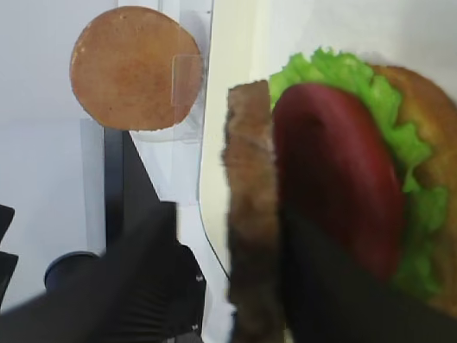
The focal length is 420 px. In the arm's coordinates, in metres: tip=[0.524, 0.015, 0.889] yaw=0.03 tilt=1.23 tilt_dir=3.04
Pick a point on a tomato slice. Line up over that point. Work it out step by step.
Tomato slice: pixel (339, 177)
Going straight down, the gripper lands at: (342, 206)
Gap right in the image ≈ -0.002 m
Gap up in the image ≈ 0.009 m
Image right, in the arm's axes = (cos(yaw), sin(yaw)) = (cos(0.03), sin(0.03)) = (1.000, 0.030)
Image up, in the arm's axes = (-sin(yaw), cos(yaw)) = (-0.030, 1.000)
Move = gap right × image right + gap up × image up = -0.002 × (1.000, 0.030) + 0.009 × (-0.030, 1.000) = (-0.002, 0.009) m
New position = tip + move = (0.524, 0.015) + (-0.002, 0.009) = (0.522, 0.024) m
Length of the move = √((-0.002)² + 0.009²) = 0.009 m
Lined up to begin with (within 0.02 m)? 0.009 < 0.02, so yes
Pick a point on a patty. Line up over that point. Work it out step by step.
Patty: pixel (252, 229)
Going straight down, the gripper lands at: (342, 206)
Gap right in the image ≈ 0.018 m (measured in the arm's xy plane; from this camera angle, the point appears left of the landing spot)
Gap up in the image ≈ 0.007 m (measured in the arm's xy plane; from this camera angle, the point appears below the landing spot)
Image right, in the arm's axes = (cos(yaw), sin(yaw)) = (cos(0.03), sin(0.03)) = (1.000, 0.030)
Image up, in the arm's axes = (-sin(yaw), cos(yaw)) = (-0.030, 1.000)
Move = gap right × image right + gap up × image up = 0.018 × (1.000, 0.030) + 0.007 × (-0.030, 1.000) = (0.018, 0.008) m
New position = tip + move = (0.524, 0.015) + (0.018, 0.008) = (0.542, 0.023) m
Length of the move = √(0.018² + 0.008²) = 0.01970 m
Lined up to begin with (within 0.02 m)? 0.01970 < 0.02, so yes
